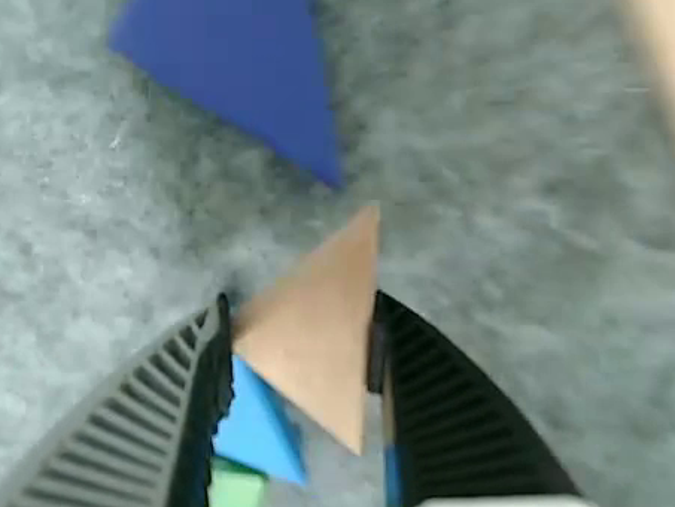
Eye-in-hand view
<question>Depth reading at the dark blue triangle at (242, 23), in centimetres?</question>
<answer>11.2 cm</answer>
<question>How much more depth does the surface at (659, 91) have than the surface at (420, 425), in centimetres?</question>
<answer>2.9 cm</answer>
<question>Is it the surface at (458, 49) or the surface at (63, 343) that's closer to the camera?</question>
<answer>The surface at (458, 49)</answer>
